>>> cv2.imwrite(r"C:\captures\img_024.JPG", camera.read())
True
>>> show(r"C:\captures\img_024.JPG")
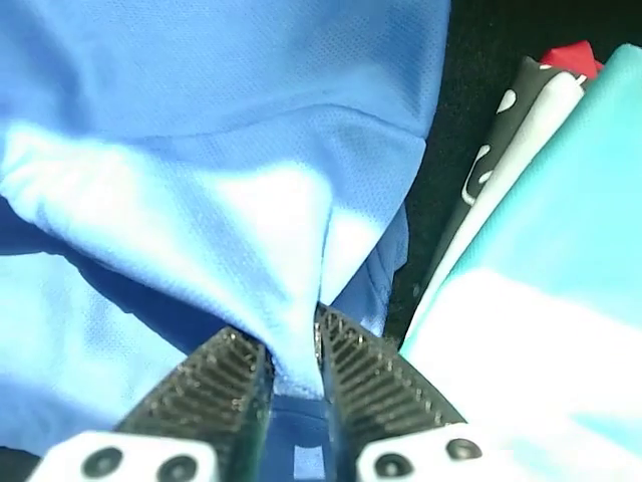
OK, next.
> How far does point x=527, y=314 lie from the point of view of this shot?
Close to 14.2cm.
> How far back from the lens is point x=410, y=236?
It's 21.4cm away.
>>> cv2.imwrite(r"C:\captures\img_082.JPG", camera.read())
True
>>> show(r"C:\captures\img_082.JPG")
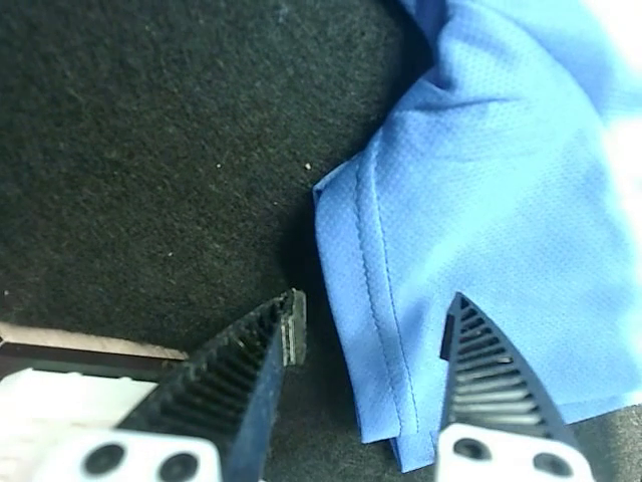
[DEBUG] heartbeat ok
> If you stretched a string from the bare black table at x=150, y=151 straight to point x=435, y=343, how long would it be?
Approximately 10.1cm.
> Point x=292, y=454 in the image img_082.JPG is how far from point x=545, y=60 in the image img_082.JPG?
roughly 14.7cm
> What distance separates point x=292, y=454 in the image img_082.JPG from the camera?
The camera is 16.3cm from point x=292, y=454 in the image img_082.JPG.
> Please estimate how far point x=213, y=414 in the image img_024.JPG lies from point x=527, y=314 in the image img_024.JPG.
About 10.2cm apart.
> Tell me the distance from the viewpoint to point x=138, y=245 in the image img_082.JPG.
Somewhere near 13.3cm.
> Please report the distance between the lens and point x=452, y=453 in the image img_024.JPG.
The depth is 7.6cm.
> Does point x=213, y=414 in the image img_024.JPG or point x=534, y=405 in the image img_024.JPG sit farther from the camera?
Probably point x=534, y=405 in the image img_024.JPG.
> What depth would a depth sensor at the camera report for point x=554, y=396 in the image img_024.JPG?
It's 13.9cm away.
